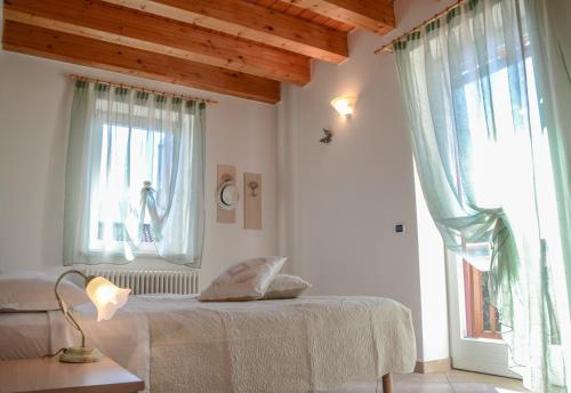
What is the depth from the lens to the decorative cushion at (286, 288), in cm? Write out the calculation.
Edges: (268, 287), (311, 286)
Actual span across the line of sight: about 24.0 cm
Span in the image = sqrt((311 - 268)^2 + (287 - 286)^2) = 43 px
Focal length: about 480 px
Distance from the camera = focal length * actual span / span in the image = 480 * 24.0 / 43 = 267.9 cm
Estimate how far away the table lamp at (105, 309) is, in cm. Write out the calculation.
Edges: (77, 269), (77, 363)
Actual span across the line of sight: about 27.0 cm
Span in the image = 363 - 269 = 94 px
Distance from the camera = focal length * actual span / span in the image = 480 * 27.0 / 94 = 137.9 cm
